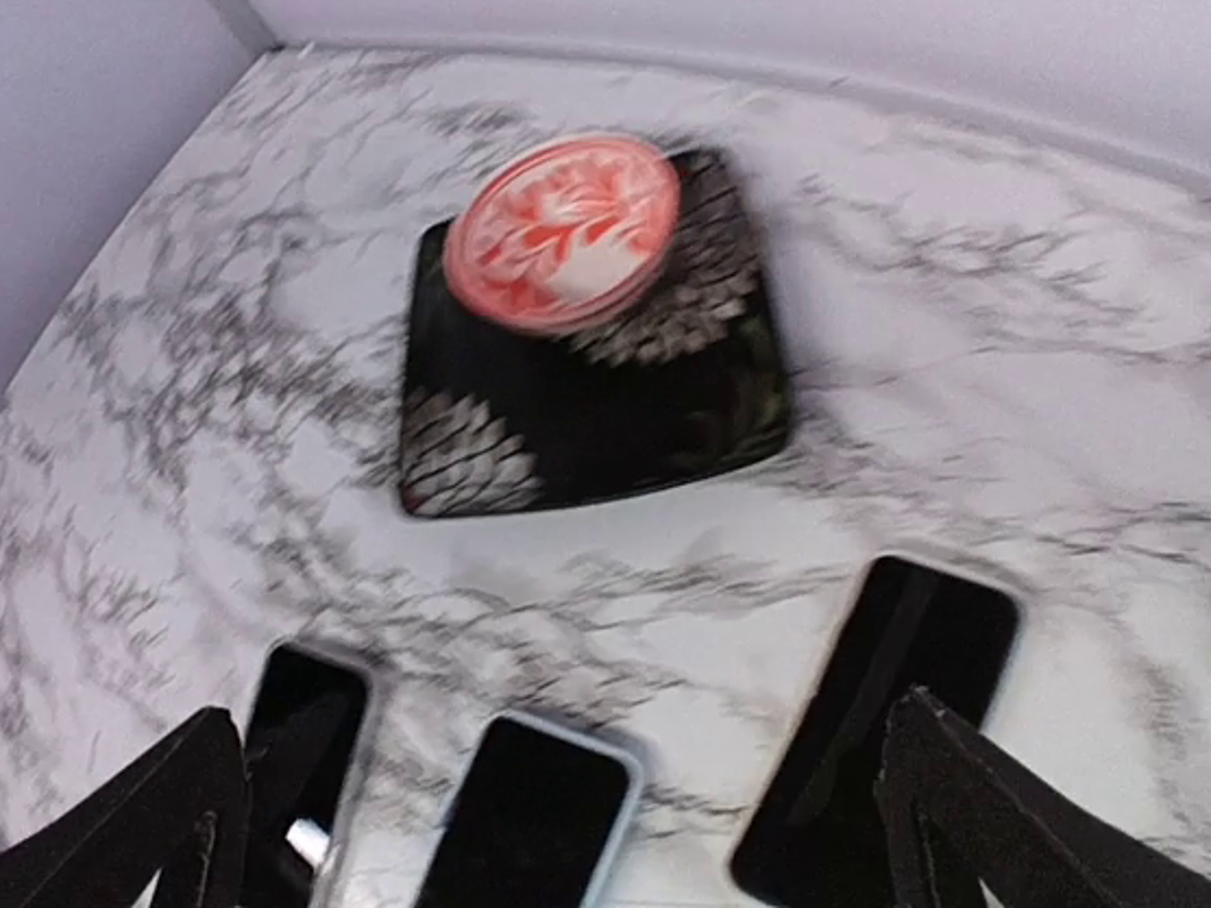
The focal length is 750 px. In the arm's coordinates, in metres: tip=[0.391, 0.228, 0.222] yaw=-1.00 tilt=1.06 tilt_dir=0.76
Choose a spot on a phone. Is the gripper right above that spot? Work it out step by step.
Phone: pixel (545, 800)
Going straight down, the gripper lands at: (735, 785)
Offset right in the picture ≈ -0.076 m
Offset up in the picture ≈ -0.002 m
Picture right, in the arm's axes = (cos(yaw), sin(yaw)) = (cos(-1.00), sin(-1.00)) = (0.540, -0.841)
Picture up, in the arm's axes = (-sin(yaw), cos(yaw)) = (0.841, 0.540)
Move = offset right × picture right + offset up × picture up = -0.076 × (0.540, -0.841) + (-0.002) × (0.841, 0.540) = (-0.043, 0.063) m
New position = tip + move = (0.391, 0.228) + (-0.043, 0.063) = (0.348, 0.291) m
Distance to move = √((-0.043)² + 0.063²) = 0.076 m
Lined up (within 0.02 m)? 0.076 ≥ 0.02, so no
